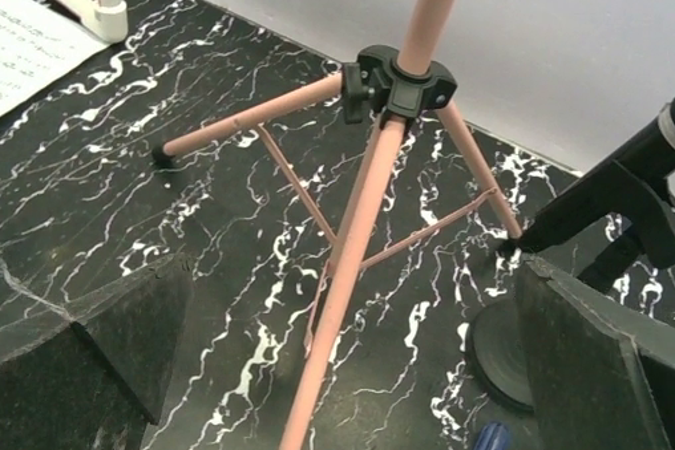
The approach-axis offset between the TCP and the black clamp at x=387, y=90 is 17.8 cm.
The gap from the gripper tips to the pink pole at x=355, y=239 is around 19.2 cm.
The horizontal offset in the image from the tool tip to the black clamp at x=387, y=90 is 1.5 cm to the right.
